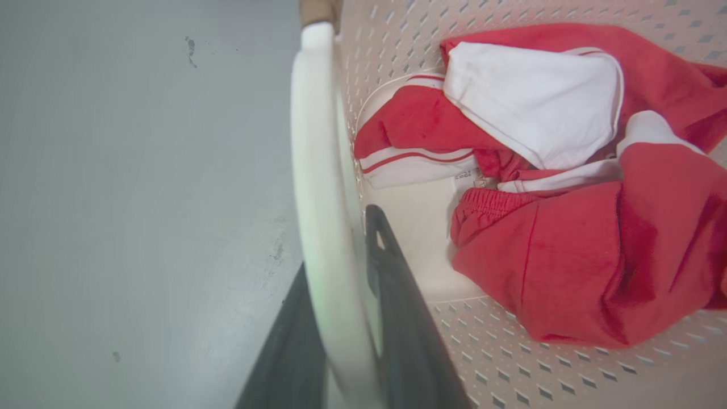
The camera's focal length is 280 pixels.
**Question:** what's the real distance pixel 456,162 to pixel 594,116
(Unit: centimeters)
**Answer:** 10.2 centimeters

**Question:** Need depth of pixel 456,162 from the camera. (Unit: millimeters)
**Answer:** 239 millimeters

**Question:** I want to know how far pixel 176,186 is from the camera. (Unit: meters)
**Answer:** 0.370 meters

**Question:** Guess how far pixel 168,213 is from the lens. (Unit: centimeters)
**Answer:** 37.0 centimeters

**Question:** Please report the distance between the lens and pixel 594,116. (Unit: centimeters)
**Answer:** 19.8 centimeters

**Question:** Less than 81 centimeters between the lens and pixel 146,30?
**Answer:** yes

